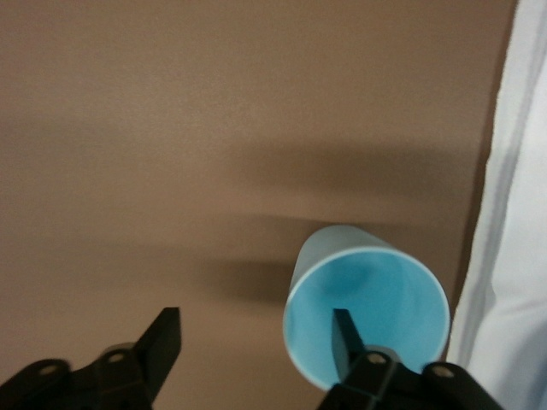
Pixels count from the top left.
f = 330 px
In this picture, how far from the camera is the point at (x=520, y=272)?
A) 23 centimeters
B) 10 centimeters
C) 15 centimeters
A
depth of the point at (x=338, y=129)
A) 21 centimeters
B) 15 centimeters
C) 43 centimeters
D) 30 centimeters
A
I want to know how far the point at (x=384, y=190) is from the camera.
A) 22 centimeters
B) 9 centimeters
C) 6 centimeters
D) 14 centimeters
A
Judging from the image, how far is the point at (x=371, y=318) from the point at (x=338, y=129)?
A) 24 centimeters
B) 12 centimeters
B
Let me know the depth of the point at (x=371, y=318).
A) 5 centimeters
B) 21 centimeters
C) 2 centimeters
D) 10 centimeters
B
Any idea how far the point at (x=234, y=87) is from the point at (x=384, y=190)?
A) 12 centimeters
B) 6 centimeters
A
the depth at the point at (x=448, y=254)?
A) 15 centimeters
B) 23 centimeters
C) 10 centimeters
B
